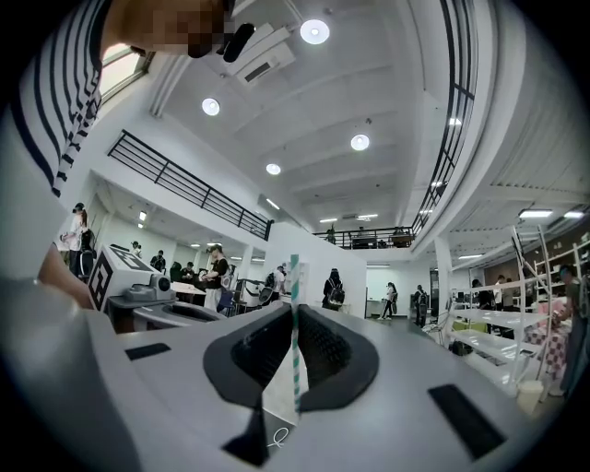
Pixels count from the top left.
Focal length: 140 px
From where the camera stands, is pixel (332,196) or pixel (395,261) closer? Pixel (395,261)
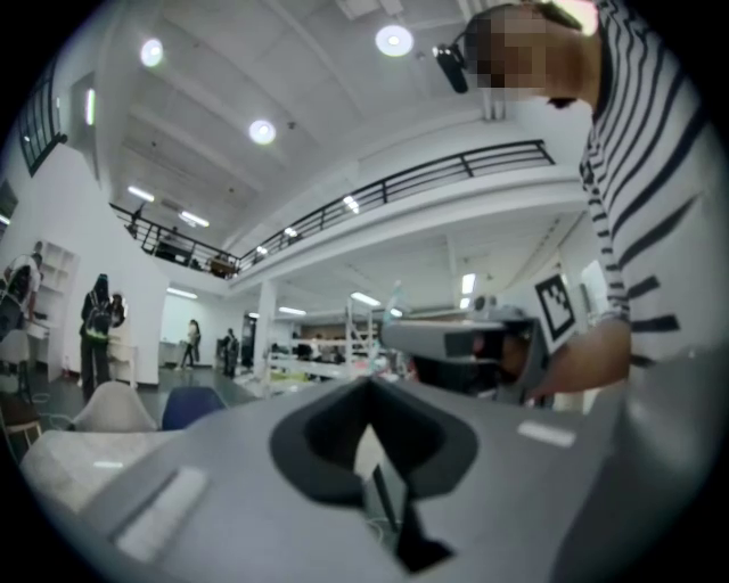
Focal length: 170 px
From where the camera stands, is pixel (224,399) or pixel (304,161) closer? Pixel (224,399)
